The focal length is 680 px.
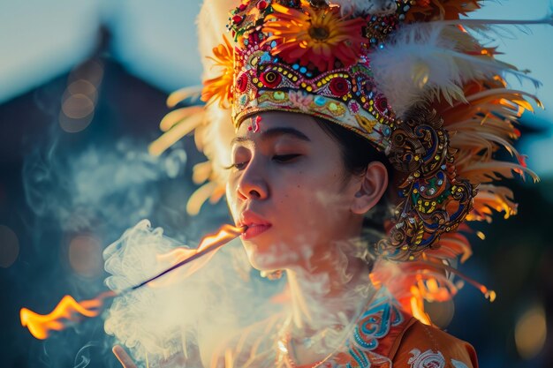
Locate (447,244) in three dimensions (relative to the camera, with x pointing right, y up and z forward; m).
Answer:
(0.65, -0.23, 2.59)

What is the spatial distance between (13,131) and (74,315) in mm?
3784

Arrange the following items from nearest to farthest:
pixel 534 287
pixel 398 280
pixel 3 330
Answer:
pixel 398 280 → pixel 3 330 → pixel 534 287

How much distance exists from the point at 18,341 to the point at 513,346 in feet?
11.8

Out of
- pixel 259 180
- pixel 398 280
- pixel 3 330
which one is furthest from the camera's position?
pixel 3 330

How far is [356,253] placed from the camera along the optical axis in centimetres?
225

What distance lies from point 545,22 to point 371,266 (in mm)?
962

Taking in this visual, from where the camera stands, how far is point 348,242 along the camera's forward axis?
7.29ft

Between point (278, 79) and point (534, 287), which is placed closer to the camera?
point (278, 79)

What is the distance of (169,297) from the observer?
2.23m

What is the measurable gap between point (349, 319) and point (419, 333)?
23 cm

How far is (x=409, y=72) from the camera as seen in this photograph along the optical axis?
2.12 meters

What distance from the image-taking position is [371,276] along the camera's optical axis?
8.45 ft

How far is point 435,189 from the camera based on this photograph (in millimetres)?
2213

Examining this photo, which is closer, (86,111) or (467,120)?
(467,120)

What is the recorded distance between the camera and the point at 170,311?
7.22 ft

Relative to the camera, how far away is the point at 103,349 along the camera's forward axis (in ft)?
7.71

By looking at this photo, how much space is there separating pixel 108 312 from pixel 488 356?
3.75 m

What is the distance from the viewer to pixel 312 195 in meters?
2.08

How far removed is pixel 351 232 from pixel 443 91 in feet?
1.77

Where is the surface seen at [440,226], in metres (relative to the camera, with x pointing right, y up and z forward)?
(0.54, -0.14, 2.24)

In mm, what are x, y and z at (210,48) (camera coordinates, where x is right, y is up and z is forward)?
(-256, 525, 2625)

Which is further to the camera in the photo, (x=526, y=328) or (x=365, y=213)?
(x=526, y=328)
